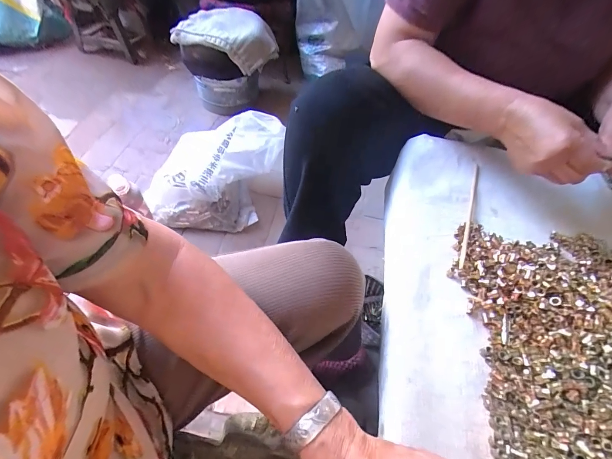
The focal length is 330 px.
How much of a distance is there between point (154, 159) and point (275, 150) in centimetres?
47.7

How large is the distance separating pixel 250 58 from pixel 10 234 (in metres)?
1.00

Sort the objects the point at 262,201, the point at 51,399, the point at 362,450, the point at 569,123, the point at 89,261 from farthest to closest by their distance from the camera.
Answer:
the point at 262,201 > the point at 569,123 > the point at 362,450 > the point at 89,261 > the point at 51,399

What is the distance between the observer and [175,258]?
259 millimetres

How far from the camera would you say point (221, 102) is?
3.831ft

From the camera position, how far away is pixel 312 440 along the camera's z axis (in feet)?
0.77

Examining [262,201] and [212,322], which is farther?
[262,201]

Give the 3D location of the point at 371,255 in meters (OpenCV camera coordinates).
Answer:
(0.182, 0.072, 0.916)

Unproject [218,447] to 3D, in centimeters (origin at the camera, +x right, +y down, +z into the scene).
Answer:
(-10.3, 25.5, 38.6)

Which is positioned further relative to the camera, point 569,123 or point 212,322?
point 569,123

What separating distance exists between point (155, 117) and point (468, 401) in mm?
1234

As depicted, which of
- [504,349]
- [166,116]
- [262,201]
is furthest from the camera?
[166,116]

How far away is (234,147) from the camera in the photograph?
2.952ft

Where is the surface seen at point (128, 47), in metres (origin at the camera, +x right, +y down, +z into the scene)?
(-0.743, -0.764, 1.379)

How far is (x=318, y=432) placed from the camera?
238 millimetres

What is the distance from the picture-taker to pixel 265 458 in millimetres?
381

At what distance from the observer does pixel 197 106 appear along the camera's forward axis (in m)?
1.20

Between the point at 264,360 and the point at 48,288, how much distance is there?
0.488 ft

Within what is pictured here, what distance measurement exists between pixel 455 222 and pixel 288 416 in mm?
319

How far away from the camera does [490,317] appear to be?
0.36 meters

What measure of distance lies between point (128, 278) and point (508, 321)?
36.9cm

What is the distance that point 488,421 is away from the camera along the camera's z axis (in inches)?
11.82

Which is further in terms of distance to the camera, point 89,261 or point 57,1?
point 57,1
